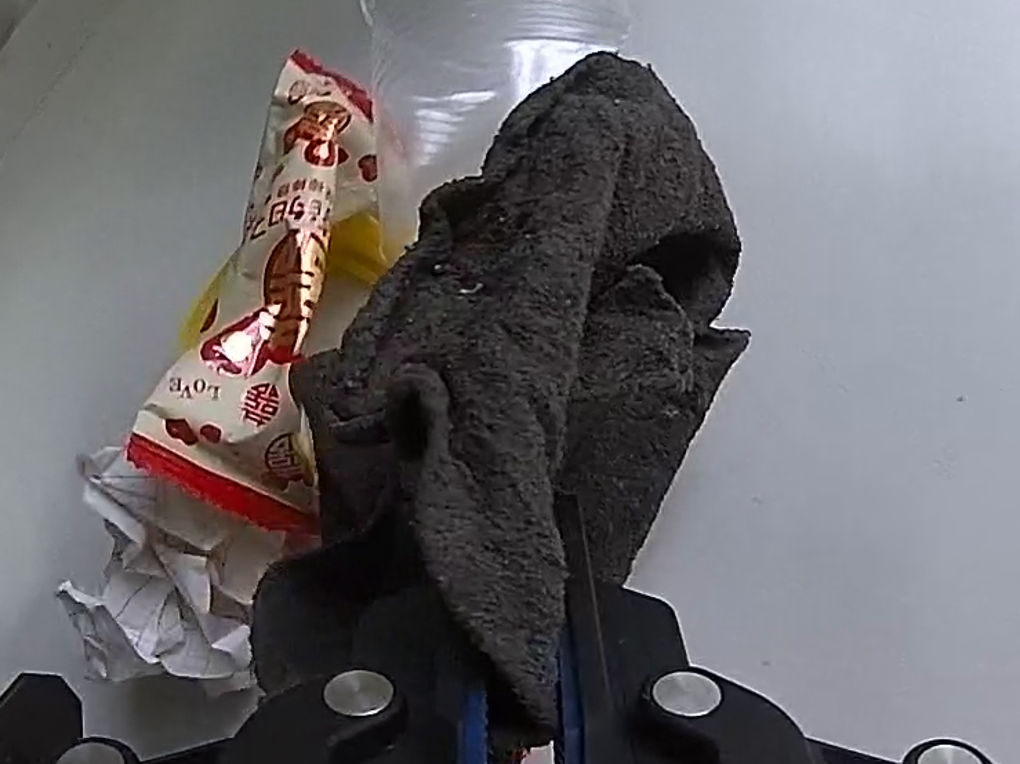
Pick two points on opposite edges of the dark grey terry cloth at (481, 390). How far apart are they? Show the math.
Actual size ≈ 5.4 cm
Edges: (350, 325), (669, 485)
Apparent size = √((669 - 350)² + (485 - 325)²) = 357 px
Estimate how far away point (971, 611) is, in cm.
14.1
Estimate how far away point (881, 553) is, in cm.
15.3
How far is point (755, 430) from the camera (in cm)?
17.5
